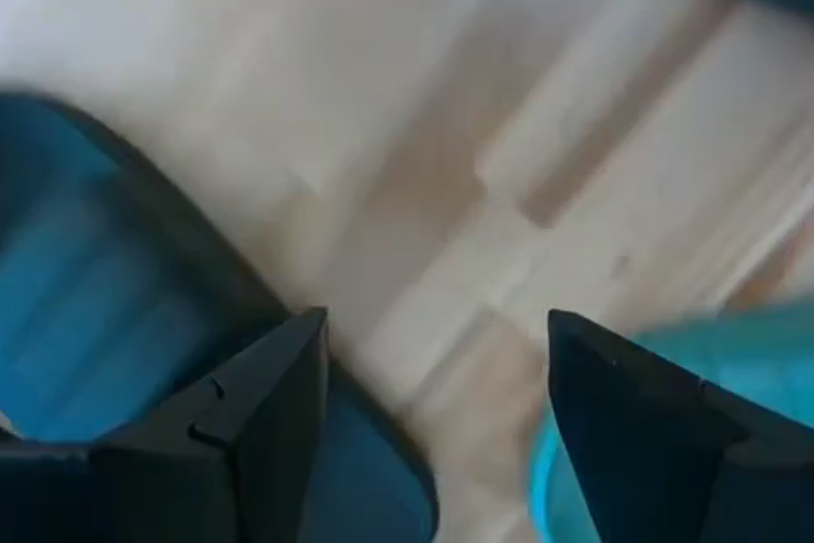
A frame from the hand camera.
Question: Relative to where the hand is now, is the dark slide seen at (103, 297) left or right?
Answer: Left, no doubt.

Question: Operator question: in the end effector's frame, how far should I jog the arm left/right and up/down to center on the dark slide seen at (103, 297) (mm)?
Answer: Move 105 millimetres to the left and 22 millimetres down.

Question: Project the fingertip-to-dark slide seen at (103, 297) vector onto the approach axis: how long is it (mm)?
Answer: Approximately 64 millimetres.

